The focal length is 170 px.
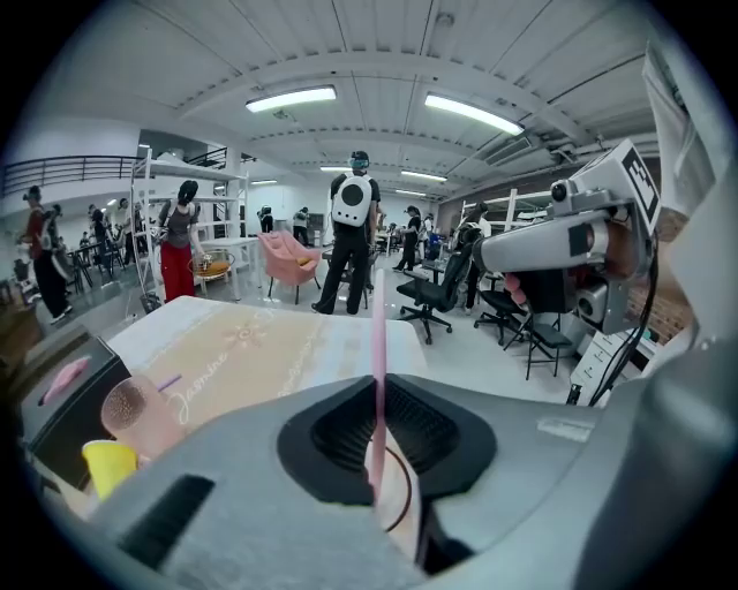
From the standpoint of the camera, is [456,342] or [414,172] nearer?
[456,342]

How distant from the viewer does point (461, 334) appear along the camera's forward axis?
195.1 cm

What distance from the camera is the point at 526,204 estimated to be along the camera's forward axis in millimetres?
2323

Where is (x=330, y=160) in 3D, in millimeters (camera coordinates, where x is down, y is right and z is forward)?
(-3763, -1275, 4216)

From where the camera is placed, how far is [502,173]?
323.9cm

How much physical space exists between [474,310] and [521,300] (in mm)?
2891

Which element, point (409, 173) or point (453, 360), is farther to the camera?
point (409, 173)

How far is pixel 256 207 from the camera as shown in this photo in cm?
471.3

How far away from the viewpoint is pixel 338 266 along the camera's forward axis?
1844 millimetres

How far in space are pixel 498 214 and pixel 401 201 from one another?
2664 millimetres

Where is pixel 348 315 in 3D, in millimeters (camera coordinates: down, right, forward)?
(283, -322, 2116)

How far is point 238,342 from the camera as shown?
319 mm

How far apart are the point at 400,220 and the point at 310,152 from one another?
3.115m

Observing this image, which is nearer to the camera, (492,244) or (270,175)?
(492,244)

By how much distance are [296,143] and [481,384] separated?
16.916 ft

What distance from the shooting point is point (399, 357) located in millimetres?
356

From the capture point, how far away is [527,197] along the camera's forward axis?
198.5 centimetres
